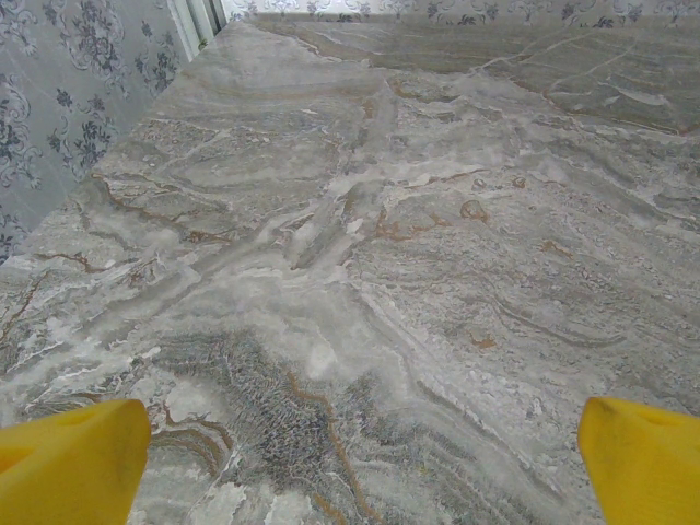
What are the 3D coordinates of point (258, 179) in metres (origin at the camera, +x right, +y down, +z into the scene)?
(-0.056, -0.048, 0.249)

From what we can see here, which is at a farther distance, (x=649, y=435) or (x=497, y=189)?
(x=497, y=189)

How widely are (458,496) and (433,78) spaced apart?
0.27 meters

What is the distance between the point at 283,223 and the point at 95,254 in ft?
0.33

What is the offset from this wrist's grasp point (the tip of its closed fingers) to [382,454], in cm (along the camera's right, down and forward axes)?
(0.8, 3.1, 5.5)

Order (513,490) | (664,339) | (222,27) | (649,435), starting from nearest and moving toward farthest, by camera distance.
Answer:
(649,435) → (513,490) → (664,339) → (222,27)

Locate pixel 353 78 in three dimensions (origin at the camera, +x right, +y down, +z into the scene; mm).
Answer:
(-1, -136, 315)

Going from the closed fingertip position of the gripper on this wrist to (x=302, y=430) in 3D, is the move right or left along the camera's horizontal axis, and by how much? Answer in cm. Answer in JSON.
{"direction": "left", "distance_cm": 2.1}

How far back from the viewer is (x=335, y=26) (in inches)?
14.80

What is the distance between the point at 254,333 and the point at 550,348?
0.12 m

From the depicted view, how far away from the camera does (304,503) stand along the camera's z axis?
0.14 meters

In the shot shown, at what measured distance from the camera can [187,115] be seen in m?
0.30

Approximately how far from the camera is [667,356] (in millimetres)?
162

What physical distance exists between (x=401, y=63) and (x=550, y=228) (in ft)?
0.61

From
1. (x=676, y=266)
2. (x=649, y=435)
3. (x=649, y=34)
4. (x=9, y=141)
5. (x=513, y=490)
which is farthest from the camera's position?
(x=649, y=34)

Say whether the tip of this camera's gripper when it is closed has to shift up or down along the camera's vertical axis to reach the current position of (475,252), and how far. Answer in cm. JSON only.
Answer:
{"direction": "up", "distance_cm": 4.0}

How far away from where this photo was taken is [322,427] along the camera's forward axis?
0.16 metres

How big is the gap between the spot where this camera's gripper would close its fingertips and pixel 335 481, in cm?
6.4

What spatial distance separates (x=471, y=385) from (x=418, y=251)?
69mm

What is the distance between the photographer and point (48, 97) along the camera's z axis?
29.9cm

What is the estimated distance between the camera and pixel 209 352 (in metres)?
0.18

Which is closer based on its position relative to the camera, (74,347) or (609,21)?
(74,347)

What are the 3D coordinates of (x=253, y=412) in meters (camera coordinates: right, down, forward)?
(-0.038, 0.056, 0.161)

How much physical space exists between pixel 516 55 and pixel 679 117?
0.392 feet

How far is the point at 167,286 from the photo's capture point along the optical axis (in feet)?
0.67

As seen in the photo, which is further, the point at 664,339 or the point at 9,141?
the point at 9,141

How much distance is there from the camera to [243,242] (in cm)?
21.8
